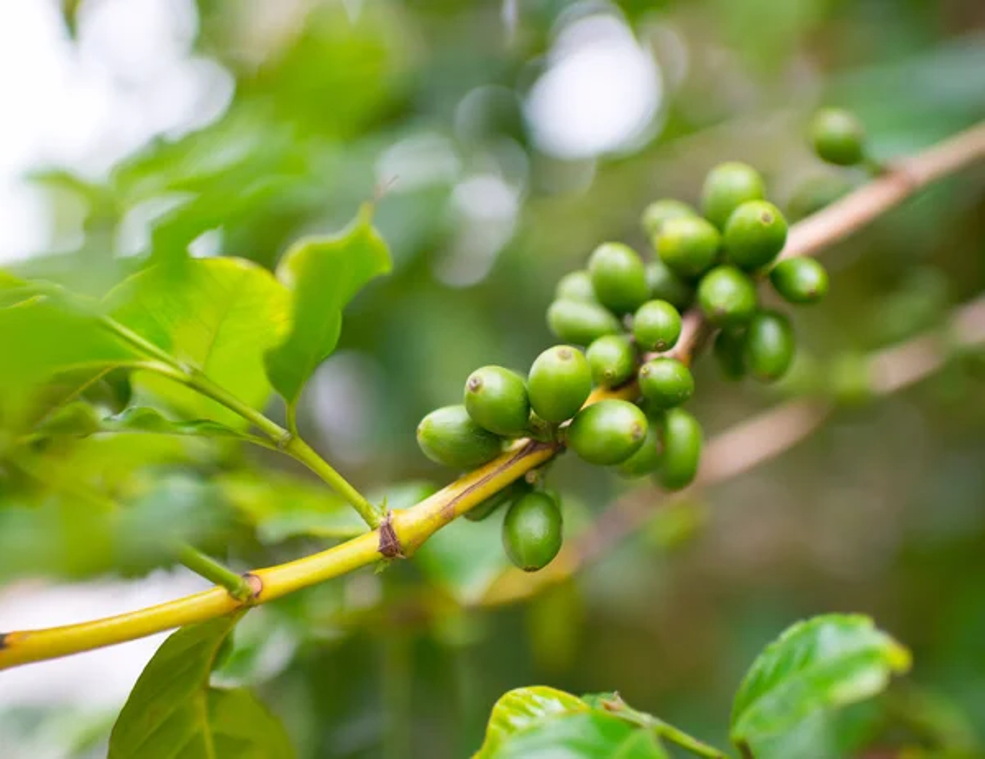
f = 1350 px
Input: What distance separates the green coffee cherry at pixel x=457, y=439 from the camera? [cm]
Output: 22.7 centimeters.
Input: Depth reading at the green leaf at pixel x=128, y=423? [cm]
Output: Maybe 22.9 centimeters.
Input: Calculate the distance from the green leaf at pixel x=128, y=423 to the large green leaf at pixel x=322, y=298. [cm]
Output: 4.4 centimeters
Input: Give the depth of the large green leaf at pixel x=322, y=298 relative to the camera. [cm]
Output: Somewhere near 21.3 centimeters.
